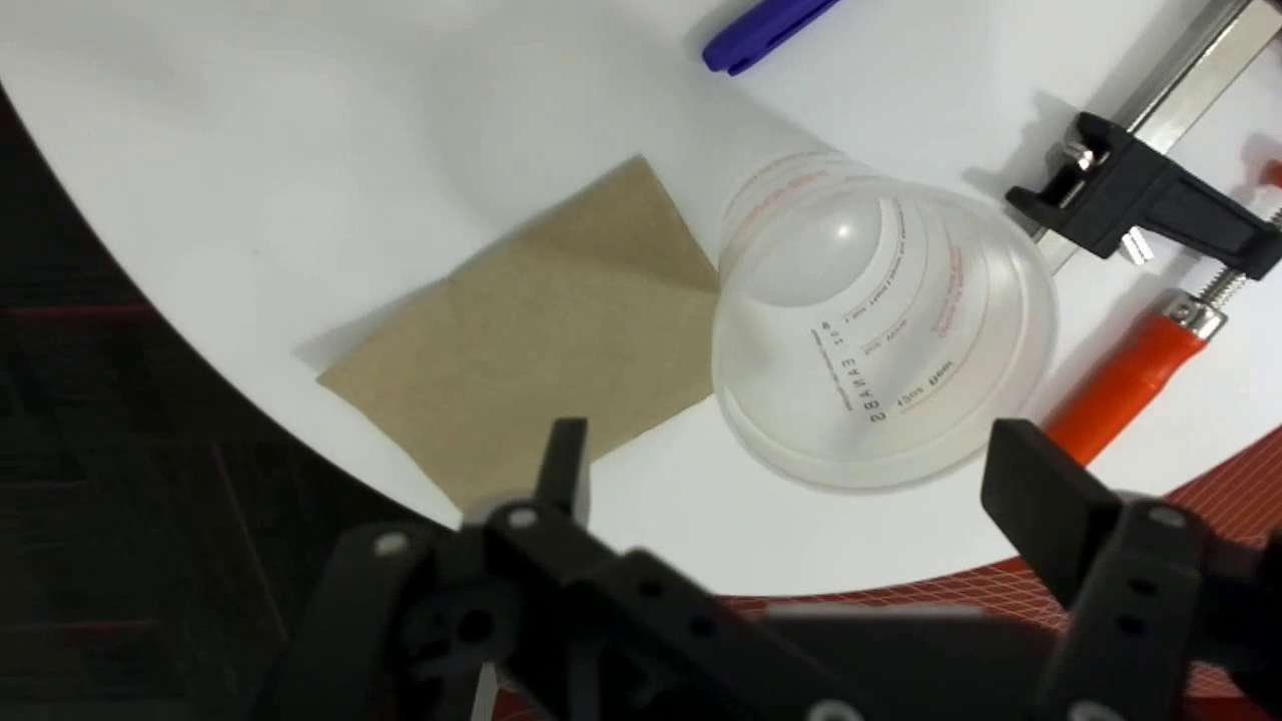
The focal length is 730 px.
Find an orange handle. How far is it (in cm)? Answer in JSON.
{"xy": [1124, 387], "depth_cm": 32.6}
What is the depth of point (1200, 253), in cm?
30.8
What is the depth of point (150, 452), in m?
1.11
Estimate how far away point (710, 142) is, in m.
0.28
